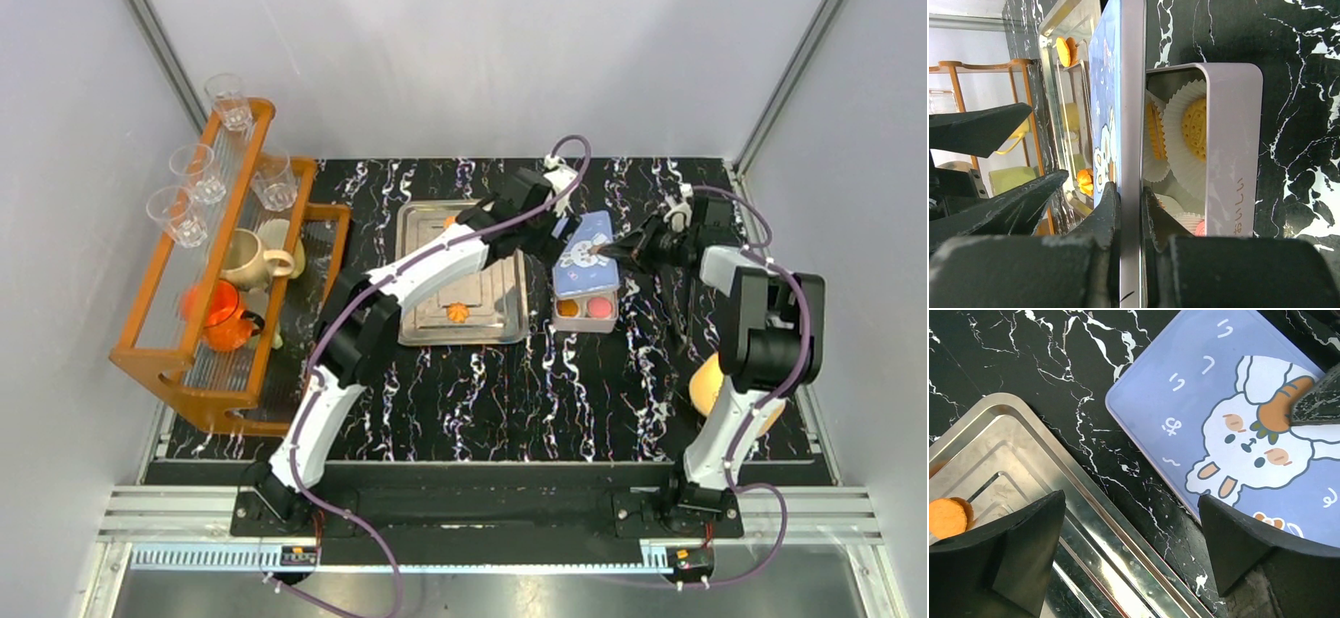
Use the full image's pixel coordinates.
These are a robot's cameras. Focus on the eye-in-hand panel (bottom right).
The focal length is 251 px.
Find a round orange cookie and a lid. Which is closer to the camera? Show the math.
Round orange cookie: pixel (948, 516), depth ~ 25.1 cm
Lid: pixel (1231, 425), depth ~ 16.6 cm
Comparison: 16.6 < 25.1
Closer to the camera: lid
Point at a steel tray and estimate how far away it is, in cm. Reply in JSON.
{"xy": [1025, 464], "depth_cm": 25.6}
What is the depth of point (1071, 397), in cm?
25.8
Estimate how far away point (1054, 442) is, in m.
0.245
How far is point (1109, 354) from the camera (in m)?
0.258
